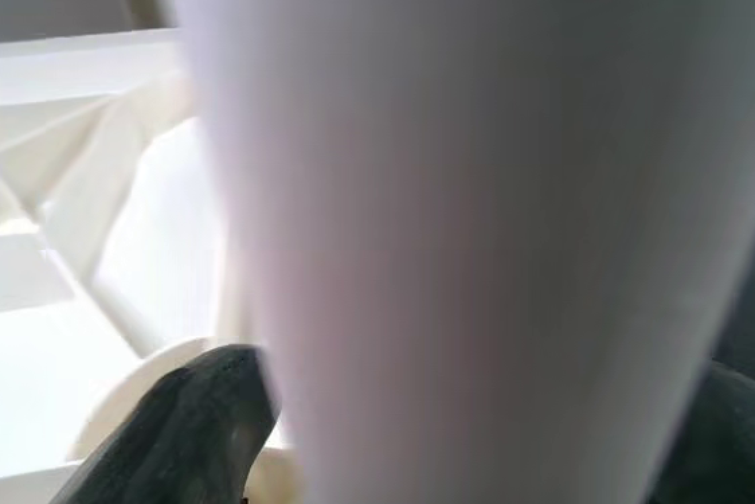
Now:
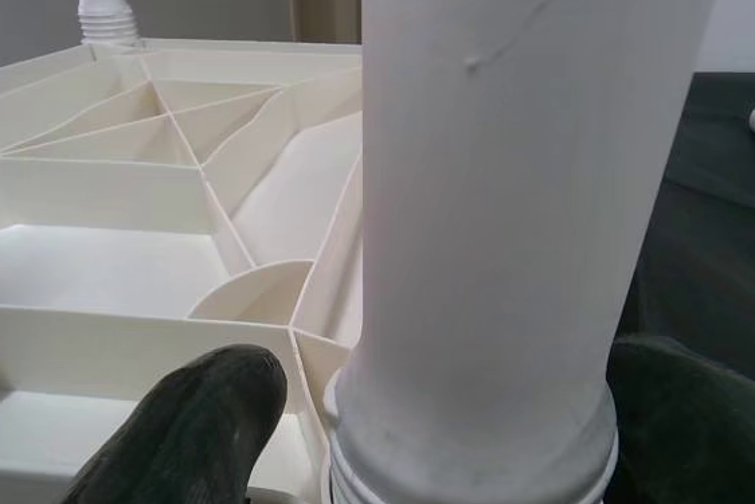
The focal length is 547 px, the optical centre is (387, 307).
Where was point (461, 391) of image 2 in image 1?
out of view
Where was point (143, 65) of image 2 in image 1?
out of view
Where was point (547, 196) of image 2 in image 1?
out of view
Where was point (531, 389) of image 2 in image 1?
out of view
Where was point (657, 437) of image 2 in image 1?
on the gripper
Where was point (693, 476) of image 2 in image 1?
on the gripper
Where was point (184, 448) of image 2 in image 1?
on the gripper
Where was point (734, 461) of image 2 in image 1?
on the gripper
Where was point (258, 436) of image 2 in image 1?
on the gripper
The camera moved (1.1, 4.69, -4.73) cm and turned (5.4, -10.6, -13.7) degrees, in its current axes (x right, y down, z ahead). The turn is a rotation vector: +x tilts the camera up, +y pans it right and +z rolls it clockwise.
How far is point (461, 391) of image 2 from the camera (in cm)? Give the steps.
Same point in image 1: out of view, so can't triangulate
Estimated depth ≈ 6.2 cm
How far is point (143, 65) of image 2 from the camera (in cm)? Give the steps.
Same point in image 1: out of view, so can't triangulate
Estimated depth ≈ 37.5 cm
